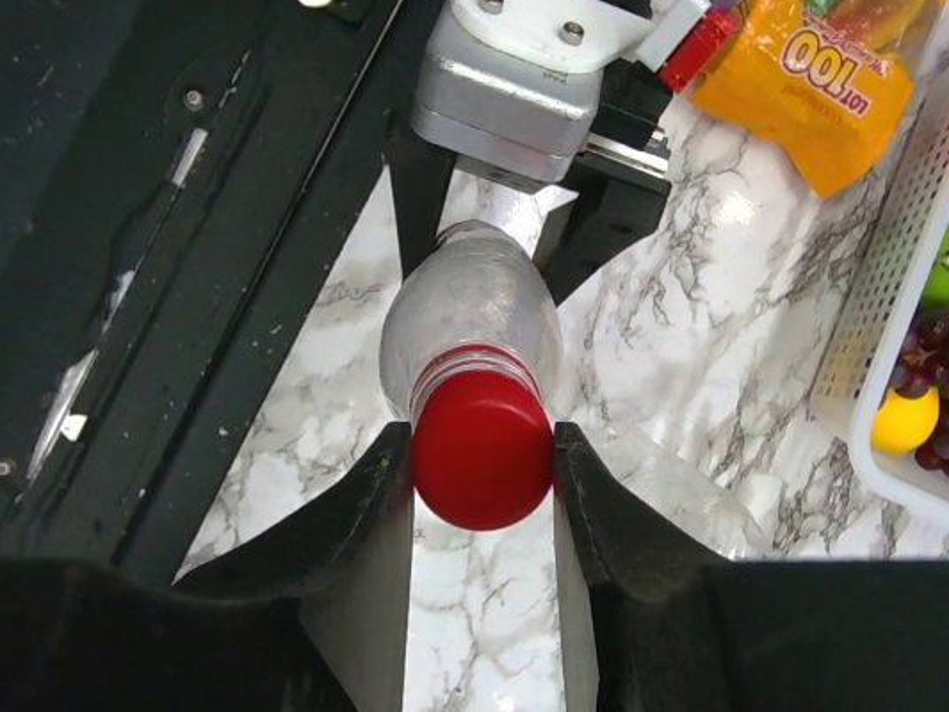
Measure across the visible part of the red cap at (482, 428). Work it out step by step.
Physical span ~ 3.4 cm
Edge pixels: (482, 371), (482, 529)
Span in pixels = 529 - 371 = 158 px
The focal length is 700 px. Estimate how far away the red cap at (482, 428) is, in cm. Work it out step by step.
Distance from the camera = focal length * physical span / span in pixels = 700 * 3.4 / 158 = 15.1 cm
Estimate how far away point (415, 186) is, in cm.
23.7
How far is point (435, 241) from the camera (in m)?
0.265
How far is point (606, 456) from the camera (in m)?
0.478
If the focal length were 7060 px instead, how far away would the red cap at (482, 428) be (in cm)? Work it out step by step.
Distance from the camera = focal length * physical span / span in pixels = 7060 * 3.4 / 158 = 151.9 cm
